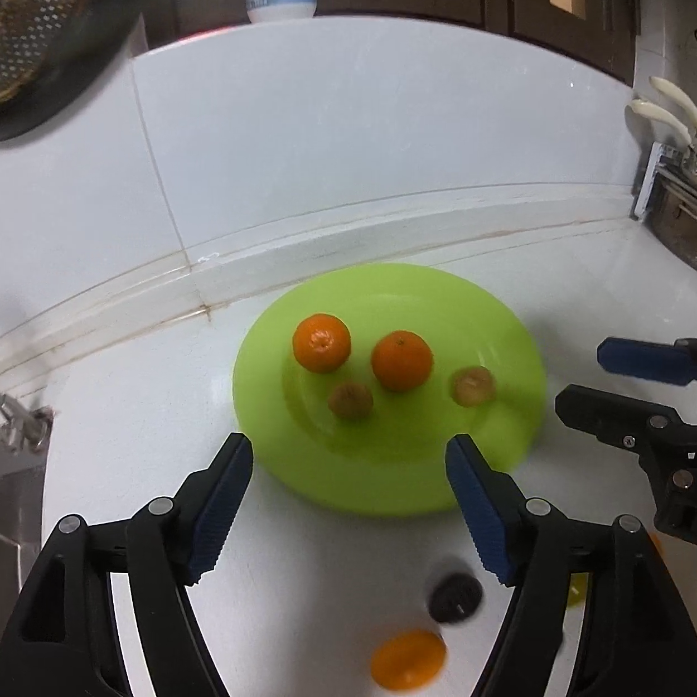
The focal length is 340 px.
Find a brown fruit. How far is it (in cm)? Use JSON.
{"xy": [351, 401], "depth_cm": 20.4}
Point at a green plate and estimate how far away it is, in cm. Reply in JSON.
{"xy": [382, 464], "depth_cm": 18.9}
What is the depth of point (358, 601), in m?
0.14
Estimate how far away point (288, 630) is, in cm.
13.3
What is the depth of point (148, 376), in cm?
25.7
